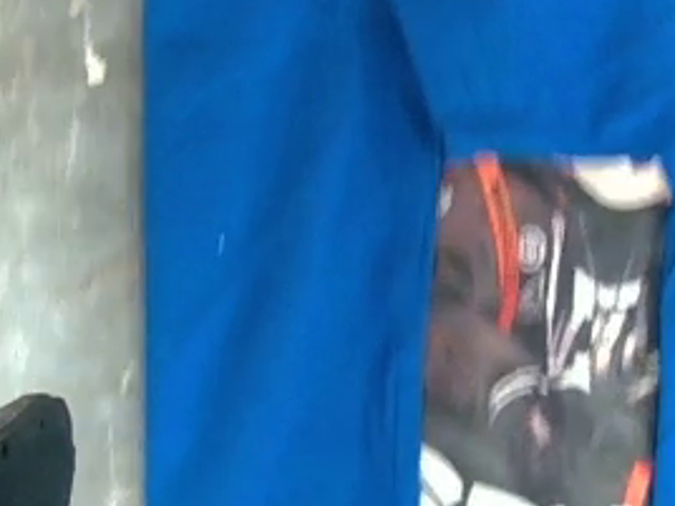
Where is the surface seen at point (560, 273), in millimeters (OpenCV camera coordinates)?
(68, 6, 328)

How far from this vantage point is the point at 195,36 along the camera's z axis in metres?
0.296

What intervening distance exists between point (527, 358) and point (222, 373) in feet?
0.306

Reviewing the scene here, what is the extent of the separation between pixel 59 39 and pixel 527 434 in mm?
178

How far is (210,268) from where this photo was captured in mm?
303

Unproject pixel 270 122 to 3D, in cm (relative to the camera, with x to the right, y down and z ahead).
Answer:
(-1.8, -3.6, 30.0)

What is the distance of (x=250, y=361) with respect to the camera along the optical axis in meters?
0.305

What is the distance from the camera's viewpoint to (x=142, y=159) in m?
0.304

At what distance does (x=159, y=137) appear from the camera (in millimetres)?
300

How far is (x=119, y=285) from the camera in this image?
12.04 inches

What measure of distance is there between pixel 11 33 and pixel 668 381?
219 millimetres

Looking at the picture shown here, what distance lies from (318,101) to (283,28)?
22 mm

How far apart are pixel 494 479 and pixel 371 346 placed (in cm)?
5.9

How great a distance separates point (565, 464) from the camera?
335mm

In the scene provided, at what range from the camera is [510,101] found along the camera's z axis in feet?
1.006

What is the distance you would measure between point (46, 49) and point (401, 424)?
143 mm

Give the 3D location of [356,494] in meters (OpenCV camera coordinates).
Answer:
(0.006, 0.070, 0.312)

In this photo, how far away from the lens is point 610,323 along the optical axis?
33.4cm

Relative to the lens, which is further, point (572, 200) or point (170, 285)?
point (572, 200)
